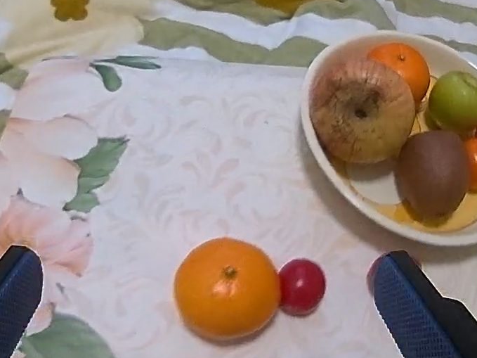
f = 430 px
### Quick check: is the large orange at column 227, row 299 less than 10 cm wide? True or false?
True.

### right or left: where does the red cherry tomato at column 302, row 285 have to go to get to the large orange at column 227, row 299?
Left.

